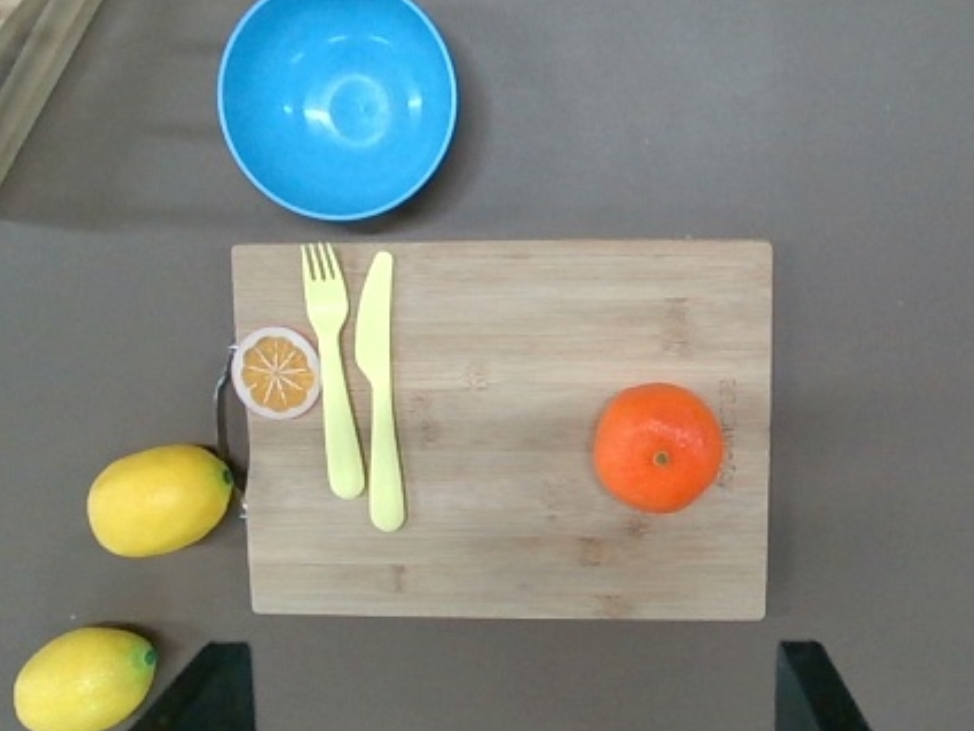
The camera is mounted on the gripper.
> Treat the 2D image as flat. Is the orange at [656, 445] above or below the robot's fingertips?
Above
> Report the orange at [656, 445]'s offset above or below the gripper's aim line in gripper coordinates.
0.032 m down
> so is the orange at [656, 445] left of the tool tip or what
No
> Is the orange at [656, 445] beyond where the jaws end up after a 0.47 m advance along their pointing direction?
No
